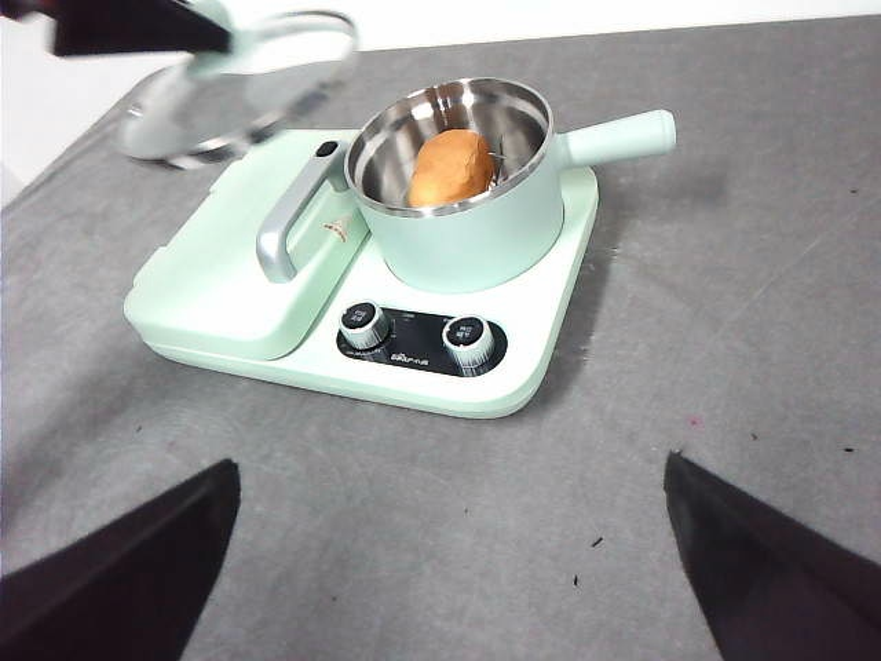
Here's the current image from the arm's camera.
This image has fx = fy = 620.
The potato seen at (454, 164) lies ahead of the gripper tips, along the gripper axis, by 348 millimetres.
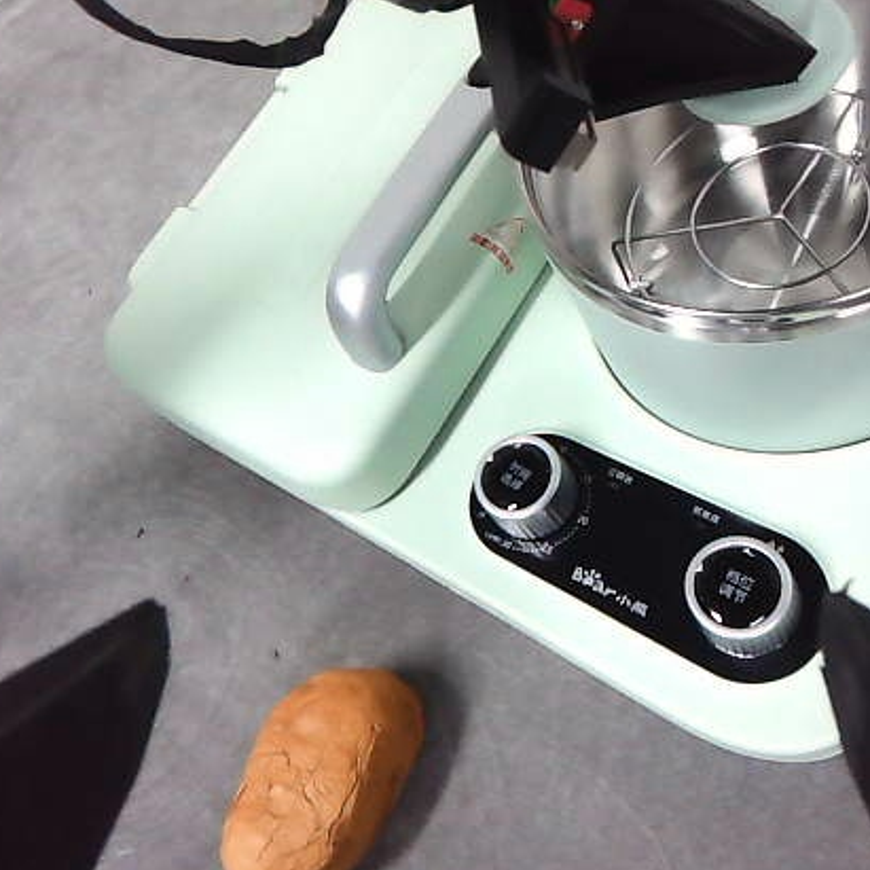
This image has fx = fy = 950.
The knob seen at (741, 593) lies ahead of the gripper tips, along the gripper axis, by 147 millimetres.
